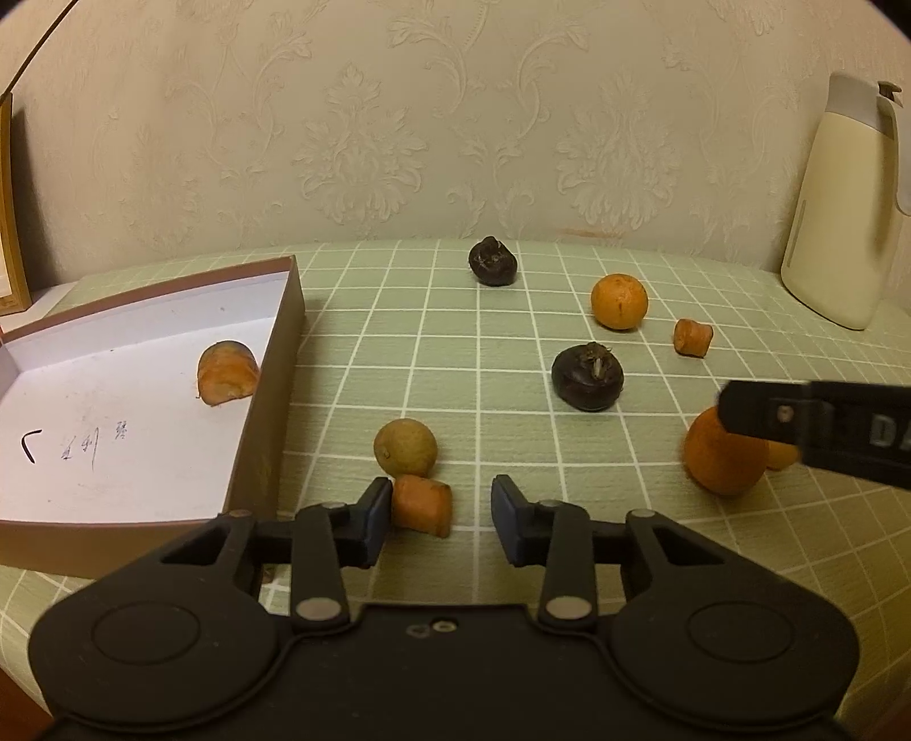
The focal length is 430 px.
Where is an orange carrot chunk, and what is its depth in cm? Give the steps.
Pixel: (420, 504)
Edges: (417, 531), (428, 478)
Size in the image = sqrt((428 - 417)^2 + (531 - 478)^2) = 54 px
Real size ≈ 1.9 cm
Distance from the camera = focal length * real size / size in the image = 430 * 1.9 / 54 = 15.1 cm
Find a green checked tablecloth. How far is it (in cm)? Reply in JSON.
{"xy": [399, 353], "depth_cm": 25.6}
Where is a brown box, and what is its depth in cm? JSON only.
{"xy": [273, 363], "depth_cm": 18.7}
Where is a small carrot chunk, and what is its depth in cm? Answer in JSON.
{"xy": [692, 338], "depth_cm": 23.9}
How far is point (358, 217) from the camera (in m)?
0.415
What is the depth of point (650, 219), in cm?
39.4
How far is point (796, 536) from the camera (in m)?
0.139
